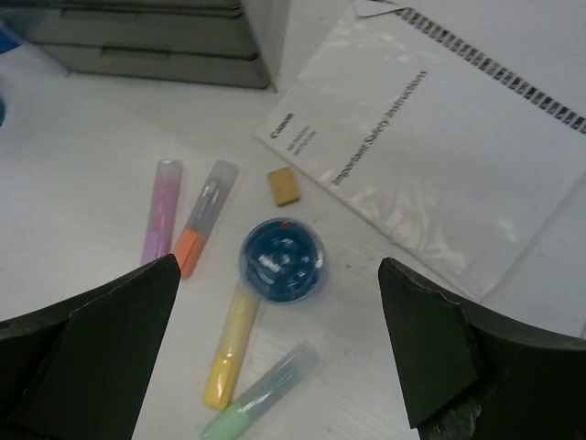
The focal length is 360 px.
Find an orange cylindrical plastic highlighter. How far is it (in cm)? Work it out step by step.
Pixel: (189, 245)
Edge pixels: (191, 213), (213, 223)
Span in the image = √((213 - 191)² + (223 - 213)²) = 24 px
True span ≈ 2.3 cm
Distance = focal length · true span / span in the image = 360 · 2.3 / 24 = 34.5 cm
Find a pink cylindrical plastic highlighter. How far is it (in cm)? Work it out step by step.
Pixel: (169, 170)
Edge pixels: (150, 210), (174, 214)
Span in the image = √((174 - 150)² + (214 - 210)²) = 24 px
True span ≈ 2.4 cm
Distance = focal length · true span / span in the image = 360 · 2.4 / 24 = 36.0 cm
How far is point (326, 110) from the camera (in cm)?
35.1
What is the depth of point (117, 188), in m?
0.374
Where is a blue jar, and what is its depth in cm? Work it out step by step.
Pixel: (284, 268)
Edge pixels: (240, 260), (325, 260)
Span in the image = 325 - 240 = 85 px
True span ≈ 6.4 cm
Distance = focal length · true span / span in the image = 360 · 6.4 / 85 = 27.1 cm
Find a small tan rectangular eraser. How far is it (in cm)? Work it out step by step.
Pixel: (284, 183)
Edge pixels: (278, 169), (289, 203)
Span in the image = √((289 - 278)² + (203 - 169)²) = 36 px
True span ≈ 3.5 cm
Distance = focal length · true span / span in the image = 360 · 3.5 / 36 = 35.0 cm
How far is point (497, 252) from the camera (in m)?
0.307
